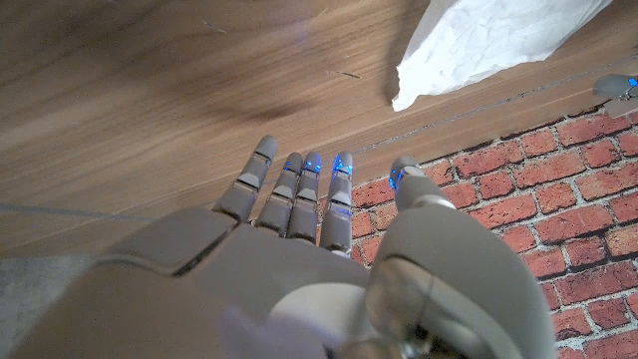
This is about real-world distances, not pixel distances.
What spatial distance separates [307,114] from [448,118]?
261 mm

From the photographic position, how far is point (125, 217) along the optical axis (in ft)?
1.141

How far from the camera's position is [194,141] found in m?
0.219

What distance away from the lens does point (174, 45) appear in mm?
128

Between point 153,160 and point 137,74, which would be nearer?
point 137,74

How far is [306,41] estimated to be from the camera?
151mm

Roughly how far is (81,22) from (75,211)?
0.928 feet

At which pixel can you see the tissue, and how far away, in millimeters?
(493, 41), 206 millimeters

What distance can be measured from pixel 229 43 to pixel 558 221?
0.805 m

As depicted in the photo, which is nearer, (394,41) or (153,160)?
(394,41)

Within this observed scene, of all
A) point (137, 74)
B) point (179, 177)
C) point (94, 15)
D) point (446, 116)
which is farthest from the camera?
point (446, 116)

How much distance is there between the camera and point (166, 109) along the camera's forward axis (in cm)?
17.0

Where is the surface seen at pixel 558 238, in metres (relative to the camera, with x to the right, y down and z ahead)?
(0.595, 0.120, 0.559)

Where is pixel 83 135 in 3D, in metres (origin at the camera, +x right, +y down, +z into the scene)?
(-0.183, -0.037, 0.169)

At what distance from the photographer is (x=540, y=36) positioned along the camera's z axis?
21.9 cm

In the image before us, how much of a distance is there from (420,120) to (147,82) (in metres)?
0.330

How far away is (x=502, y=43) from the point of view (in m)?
0.212

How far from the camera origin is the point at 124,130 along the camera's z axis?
17.7 cm
